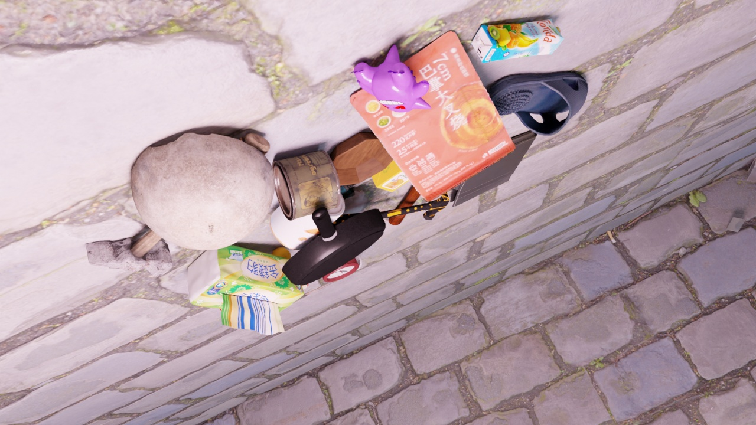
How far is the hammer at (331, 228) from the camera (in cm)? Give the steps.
Edge pixels: (317, 226), (449, 198)
Physical span across the view ≈ 26.5 cm
Apparent span = sqrt((449 - 317)^2 + (226 - 198)^2) = 135 px
Focal length ≈ 540 px
Distance = focal length * physical span / apparent span = 540 * 26.5 / 135 = 106.0 cm
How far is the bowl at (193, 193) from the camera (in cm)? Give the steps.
Edge pixels: (130, 188), (274, 188)
Physical span across the view ≈ 18.0 cm
Apparent span = 274 - 130 = 144 px
Distance = focal length * physical span / apparent span = 540 * 18.0 / 144 = 67.5 cm
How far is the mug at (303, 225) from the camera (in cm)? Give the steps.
Edge pixels: (270, 226), (344, 211)
Physical span across the view ≈ 12.5 cm
Apparent span = sqrt((344 - 270)^2 + (226 - 211)^2) = 76 px
Distance = focal length * physical span / apparent span = 540 * 12.5 / 76 = 88.8 cm
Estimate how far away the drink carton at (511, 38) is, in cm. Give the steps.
Edge pixels: (471, 45), (560, 33)
Physical span across the view ≈ 12.0 cm
Apparent span = sqrt((560 - 471)^2 + (45 - 33)^2) = 90 px
Distance = focal length * physical span / apparent span = 540 * 12.0 / 90 = 72.0 cm
